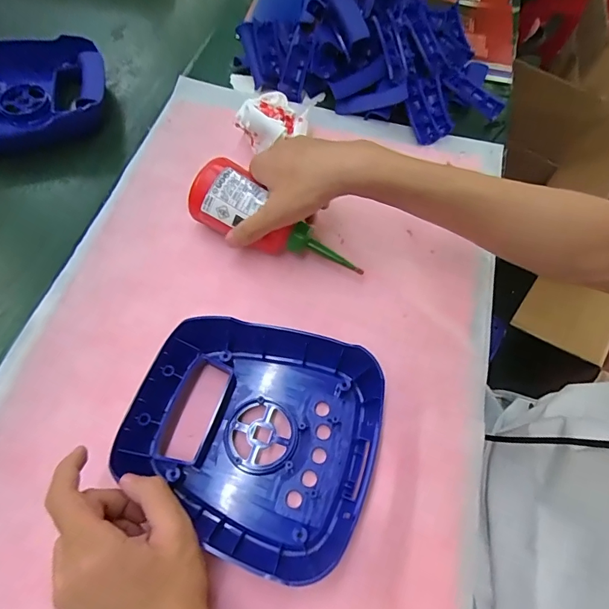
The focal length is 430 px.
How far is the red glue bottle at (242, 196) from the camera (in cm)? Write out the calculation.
Opposite edges: (198, 171), (362, 274)
Real span ~ 18.1 cm
Apparent span = sqrt((362 - 198)**2 + (274 - 171)**2) = 194 px
Depth = focal length * real span / apparent span = 430 * 18.1 / 194 = 40.1 cm
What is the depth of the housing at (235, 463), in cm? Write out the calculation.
Opposite edges: (133, 399), (367, 493)
Real span ~ 19.2 cm
Apparent span = sqrt((367 - 133)**2 + (493 - 399)**2) = 252 px
Depth = focal length * real span / apparent span = 430 * 19.2 / 252 = 32.8 cm
